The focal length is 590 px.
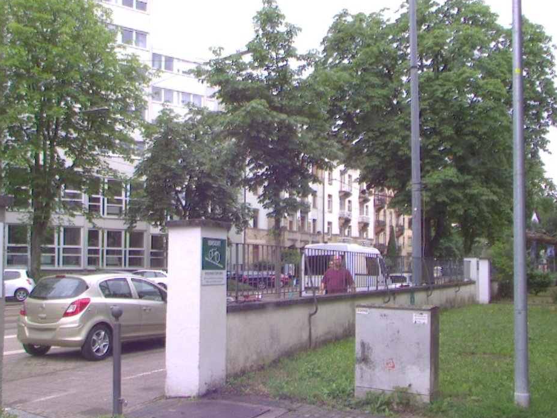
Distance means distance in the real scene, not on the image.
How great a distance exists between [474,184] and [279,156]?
13343 mm

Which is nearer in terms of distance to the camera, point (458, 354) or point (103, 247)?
point (458, 354)

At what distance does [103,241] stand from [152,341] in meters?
32.8

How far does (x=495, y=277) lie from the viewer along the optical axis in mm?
25535

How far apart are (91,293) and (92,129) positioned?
21.2 meters

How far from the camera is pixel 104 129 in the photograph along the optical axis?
94.8ft

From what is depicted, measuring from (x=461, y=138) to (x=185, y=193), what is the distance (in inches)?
829

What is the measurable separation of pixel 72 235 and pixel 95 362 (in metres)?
36.3

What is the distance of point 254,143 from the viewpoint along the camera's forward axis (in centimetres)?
1646

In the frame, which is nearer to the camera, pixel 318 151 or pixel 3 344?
pixel 3 344

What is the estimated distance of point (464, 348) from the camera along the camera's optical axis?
9.57m

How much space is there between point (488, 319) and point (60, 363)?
33.7 feet

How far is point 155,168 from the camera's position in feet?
126

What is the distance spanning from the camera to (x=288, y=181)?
18.0 metres

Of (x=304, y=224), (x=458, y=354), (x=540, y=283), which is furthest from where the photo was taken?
(x=304, y=224)

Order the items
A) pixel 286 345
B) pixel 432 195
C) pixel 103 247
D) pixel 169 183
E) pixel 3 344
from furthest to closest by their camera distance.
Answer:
pixel 103 247 → pixel 169 183 → pixel 432 195 → pixel 286 345 → pixel 3 344

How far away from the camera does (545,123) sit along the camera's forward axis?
32571 millimetres

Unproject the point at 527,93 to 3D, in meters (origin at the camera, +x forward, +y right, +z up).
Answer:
(5.68, 2.28, 1.01)

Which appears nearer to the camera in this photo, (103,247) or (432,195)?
(432,195)

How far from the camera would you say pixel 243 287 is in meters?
7.60

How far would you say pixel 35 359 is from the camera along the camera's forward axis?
9.77m

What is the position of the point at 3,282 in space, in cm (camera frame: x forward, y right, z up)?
(414, -197, -50)

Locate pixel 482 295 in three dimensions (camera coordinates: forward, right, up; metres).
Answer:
(25.38, 8.59, -3.54)
